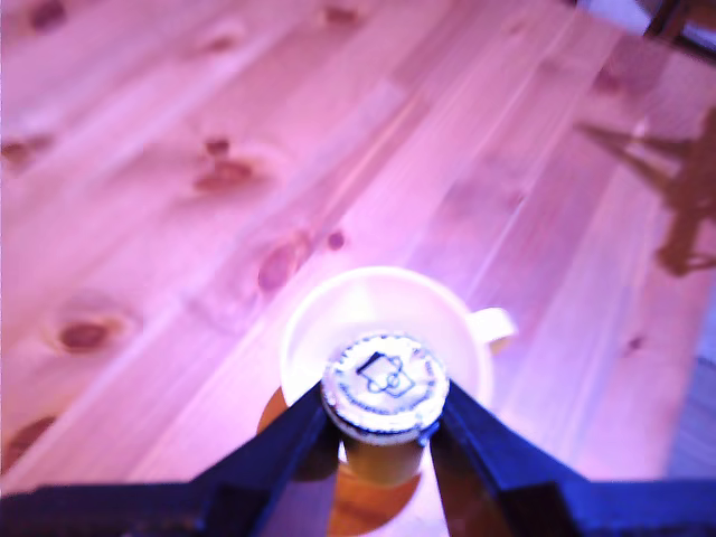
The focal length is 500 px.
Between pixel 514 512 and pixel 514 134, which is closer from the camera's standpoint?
pixel 514 512

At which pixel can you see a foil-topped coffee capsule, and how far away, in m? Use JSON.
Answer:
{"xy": [383, 388], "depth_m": 0.100}

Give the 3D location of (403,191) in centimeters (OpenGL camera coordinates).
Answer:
(2.9, 5.6, -34.5)

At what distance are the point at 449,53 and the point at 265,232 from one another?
23.2 cm

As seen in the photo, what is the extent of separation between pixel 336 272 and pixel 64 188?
0.586 feet

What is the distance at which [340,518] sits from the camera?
0.24 m

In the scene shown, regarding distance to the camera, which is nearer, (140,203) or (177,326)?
(177,326)

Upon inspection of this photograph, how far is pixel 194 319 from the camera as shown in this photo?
0.28 m

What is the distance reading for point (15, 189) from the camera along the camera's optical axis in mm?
313

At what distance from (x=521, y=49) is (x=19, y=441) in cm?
45.0

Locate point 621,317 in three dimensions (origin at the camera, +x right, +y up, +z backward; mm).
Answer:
(160, -27, -313)

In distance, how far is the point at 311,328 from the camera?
8.54 inches

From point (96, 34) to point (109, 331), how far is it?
0.25 m

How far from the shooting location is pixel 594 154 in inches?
14.99

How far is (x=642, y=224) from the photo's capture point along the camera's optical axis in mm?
352

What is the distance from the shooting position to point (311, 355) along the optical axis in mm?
219

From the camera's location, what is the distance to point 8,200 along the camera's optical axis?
30.9 cm
